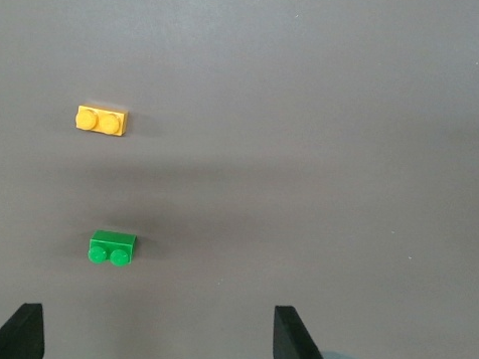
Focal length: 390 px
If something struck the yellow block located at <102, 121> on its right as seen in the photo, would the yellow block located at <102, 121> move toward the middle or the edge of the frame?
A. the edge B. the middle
A
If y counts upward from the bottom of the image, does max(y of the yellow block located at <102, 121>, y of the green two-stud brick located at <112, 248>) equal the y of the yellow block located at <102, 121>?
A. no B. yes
B
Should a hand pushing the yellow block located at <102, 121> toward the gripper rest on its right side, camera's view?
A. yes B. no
B
